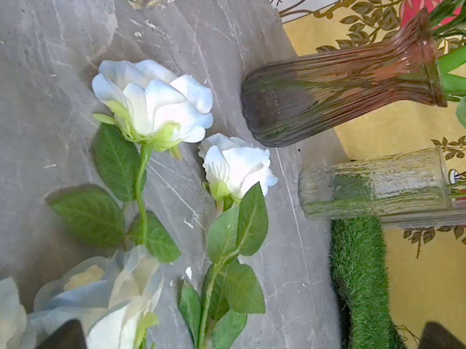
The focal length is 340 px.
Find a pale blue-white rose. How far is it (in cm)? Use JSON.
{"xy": [160, 105], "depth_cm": 23.2}
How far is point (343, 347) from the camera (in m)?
0.552
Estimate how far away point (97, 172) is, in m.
0.244
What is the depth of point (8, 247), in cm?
19.0
